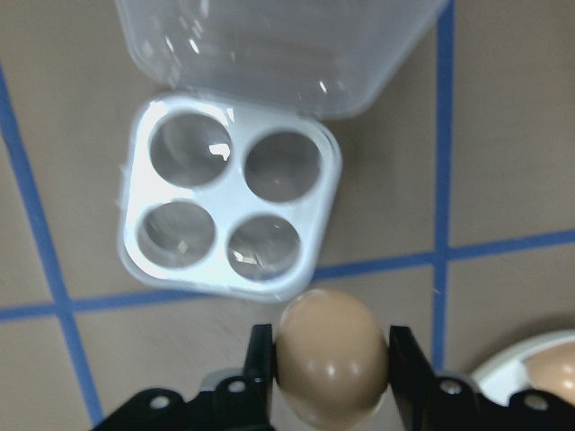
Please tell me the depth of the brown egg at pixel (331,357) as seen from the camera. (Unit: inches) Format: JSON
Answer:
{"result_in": 5.3}
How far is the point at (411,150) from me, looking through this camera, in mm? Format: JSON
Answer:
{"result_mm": 248}
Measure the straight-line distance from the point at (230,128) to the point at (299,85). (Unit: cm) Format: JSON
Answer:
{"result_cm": 5.4}
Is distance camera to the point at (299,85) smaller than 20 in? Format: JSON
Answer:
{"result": true}
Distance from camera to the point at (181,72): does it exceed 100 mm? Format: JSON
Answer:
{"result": true}
